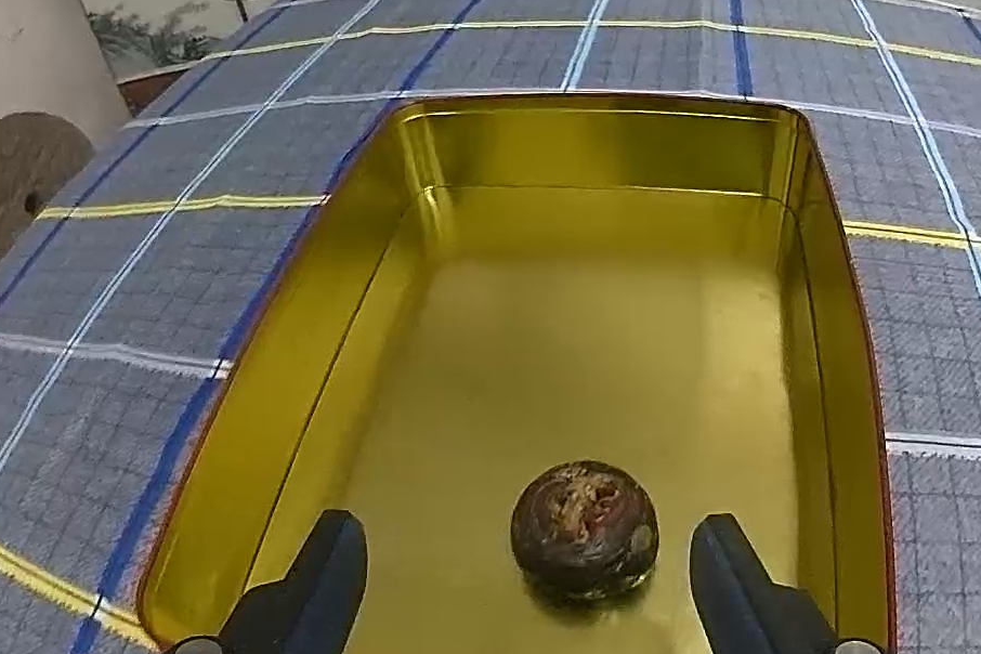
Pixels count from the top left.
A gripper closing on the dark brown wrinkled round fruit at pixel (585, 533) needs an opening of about 0.039 m.
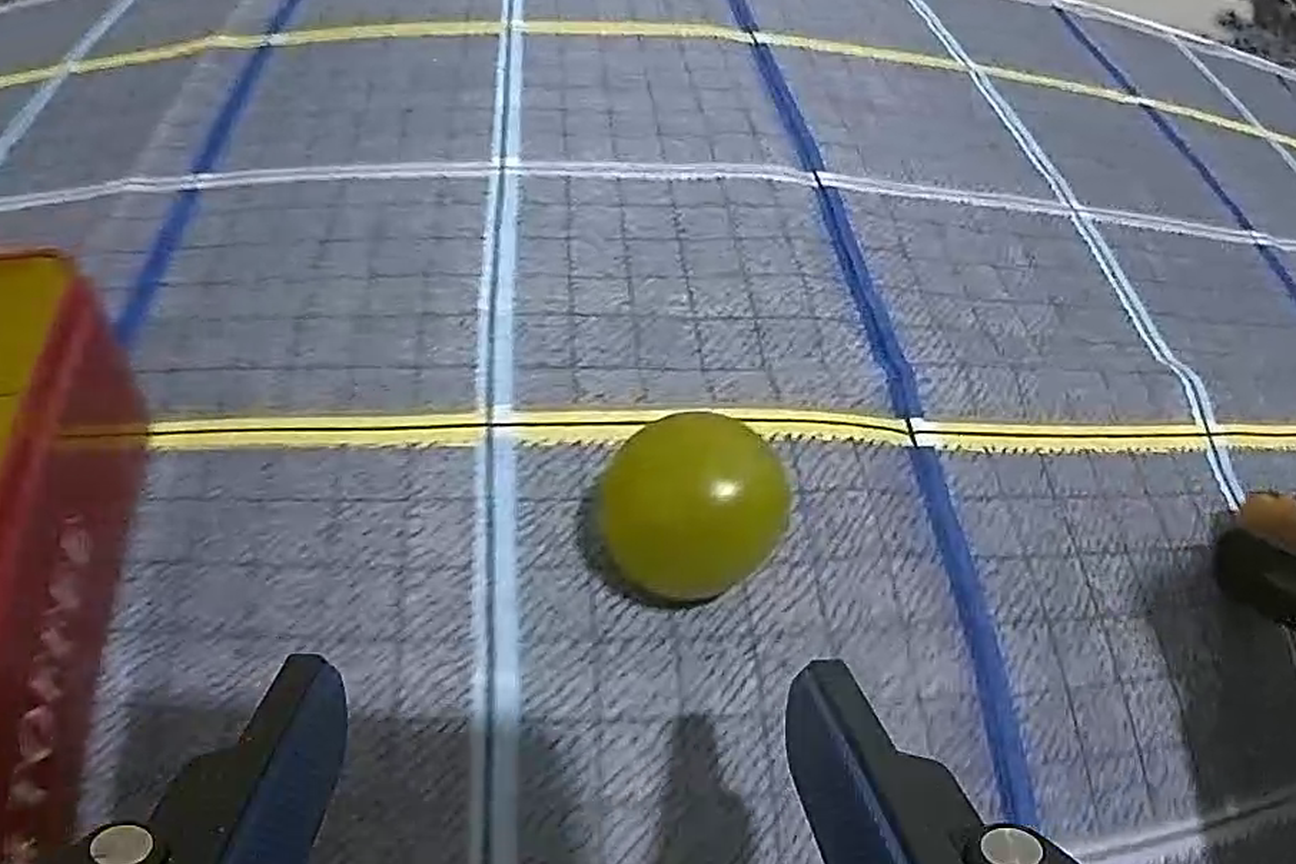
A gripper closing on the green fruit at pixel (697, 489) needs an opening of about 0.037 m.
